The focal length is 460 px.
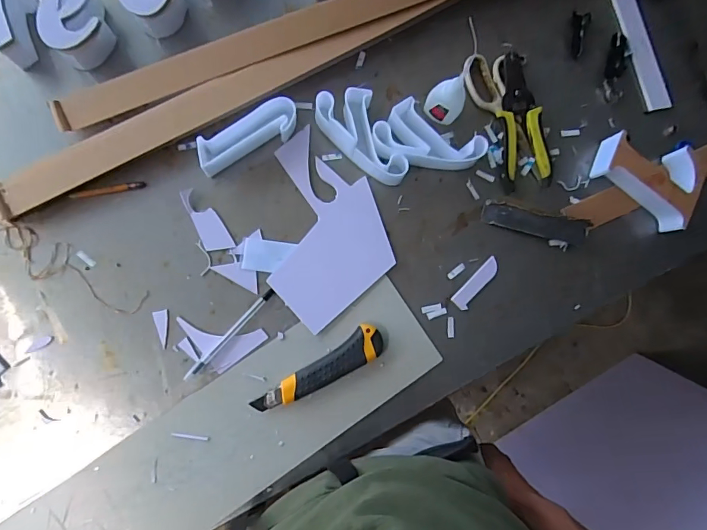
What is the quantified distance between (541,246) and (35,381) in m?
0.63

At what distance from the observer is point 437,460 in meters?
0.46

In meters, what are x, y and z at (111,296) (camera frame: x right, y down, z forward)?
(-0.285, 0.037, 0.539)

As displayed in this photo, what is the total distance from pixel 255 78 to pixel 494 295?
1.346ft

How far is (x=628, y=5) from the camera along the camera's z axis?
2.042ft

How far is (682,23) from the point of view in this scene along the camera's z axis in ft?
2.03

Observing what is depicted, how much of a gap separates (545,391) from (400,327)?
38.97 inches

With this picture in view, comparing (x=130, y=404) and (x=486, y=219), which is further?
(x=486, y=219)

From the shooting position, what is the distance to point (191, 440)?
528mm

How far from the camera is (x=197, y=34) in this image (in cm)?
60.1

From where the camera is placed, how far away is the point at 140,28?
589 millimetres

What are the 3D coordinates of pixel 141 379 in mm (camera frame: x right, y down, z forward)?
(-248, 134, 534)

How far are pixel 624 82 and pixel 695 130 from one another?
11.8 cm

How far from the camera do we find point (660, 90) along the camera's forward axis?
0.62 metres

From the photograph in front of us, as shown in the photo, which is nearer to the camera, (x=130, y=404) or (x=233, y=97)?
(x=130, y=404)

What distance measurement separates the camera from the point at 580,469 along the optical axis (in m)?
1.24

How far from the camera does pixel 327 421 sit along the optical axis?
1.791ft

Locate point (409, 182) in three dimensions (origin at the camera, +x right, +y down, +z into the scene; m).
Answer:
(0.071, -0.105, 0.583)

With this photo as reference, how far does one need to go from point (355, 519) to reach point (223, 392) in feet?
0.85

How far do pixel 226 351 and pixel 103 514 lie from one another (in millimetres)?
223

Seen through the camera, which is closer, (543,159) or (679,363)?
(543,159)
